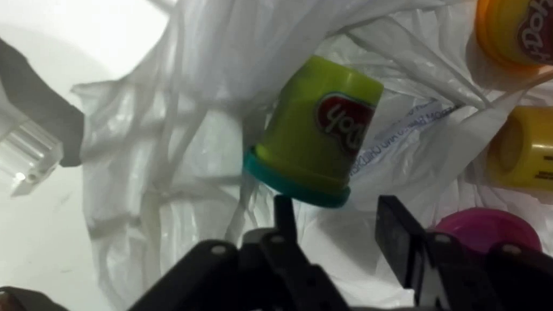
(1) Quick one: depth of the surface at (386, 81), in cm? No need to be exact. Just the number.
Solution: 19
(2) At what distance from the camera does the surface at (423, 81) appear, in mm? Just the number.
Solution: 184
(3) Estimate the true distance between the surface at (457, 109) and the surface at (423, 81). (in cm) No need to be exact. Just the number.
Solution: 2
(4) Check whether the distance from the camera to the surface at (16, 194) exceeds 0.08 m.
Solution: yes
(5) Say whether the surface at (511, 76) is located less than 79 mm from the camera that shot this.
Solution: no
